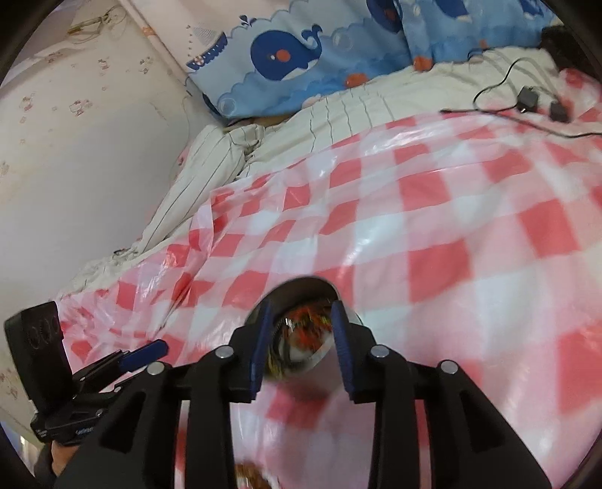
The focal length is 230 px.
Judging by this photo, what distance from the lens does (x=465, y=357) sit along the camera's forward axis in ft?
0.345

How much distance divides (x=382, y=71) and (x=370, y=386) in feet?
3.105

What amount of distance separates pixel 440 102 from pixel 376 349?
0.527m

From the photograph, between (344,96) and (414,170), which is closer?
(414,170)

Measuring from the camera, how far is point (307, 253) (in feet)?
0.929

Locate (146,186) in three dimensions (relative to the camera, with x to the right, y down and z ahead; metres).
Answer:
(-0.706, -0.297, 0.838)

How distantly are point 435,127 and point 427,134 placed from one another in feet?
0.085

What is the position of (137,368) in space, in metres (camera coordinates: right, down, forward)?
(-0.162, 0.113, 0.161)

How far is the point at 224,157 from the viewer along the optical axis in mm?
662

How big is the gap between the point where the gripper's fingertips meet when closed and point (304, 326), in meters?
0.074

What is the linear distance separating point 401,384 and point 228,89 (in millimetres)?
999

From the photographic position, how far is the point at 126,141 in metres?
0.751

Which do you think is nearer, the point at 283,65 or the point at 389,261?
the point at 389,261

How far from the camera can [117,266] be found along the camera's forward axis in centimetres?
48.7

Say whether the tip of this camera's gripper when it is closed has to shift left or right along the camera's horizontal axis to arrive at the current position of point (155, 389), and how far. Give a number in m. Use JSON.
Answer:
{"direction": "left", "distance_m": 0.052}

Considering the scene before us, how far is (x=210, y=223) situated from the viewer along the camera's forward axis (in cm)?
46.2

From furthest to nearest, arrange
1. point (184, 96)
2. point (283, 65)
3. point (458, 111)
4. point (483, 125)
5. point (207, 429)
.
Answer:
point (184, 96) → point (283, 65) → point (458, 111) → point (483, 125) → point (207, 429)

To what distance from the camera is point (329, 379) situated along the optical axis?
148 mm

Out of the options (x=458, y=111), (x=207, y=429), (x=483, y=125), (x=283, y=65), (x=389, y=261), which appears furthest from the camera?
(x=283, y=65)

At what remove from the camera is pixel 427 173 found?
9.44 inches

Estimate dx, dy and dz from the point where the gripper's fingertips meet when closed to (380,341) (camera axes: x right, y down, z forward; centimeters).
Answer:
(5.8, 3.2, 3.1)

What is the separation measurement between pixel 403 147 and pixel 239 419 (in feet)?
1.361

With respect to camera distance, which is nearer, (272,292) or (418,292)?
(418,292)

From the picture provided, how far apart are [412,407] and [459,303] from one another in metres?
0.109

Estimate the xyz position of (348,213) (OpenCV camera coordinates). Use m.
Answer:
(0.057, -0.048, 0.284)

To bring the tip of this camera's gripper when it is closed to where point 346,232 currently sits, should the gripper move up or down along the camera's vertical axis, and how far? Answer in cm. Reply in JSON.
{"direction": "up", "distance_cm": 5.9}

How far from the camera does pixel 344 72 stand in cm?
64.7
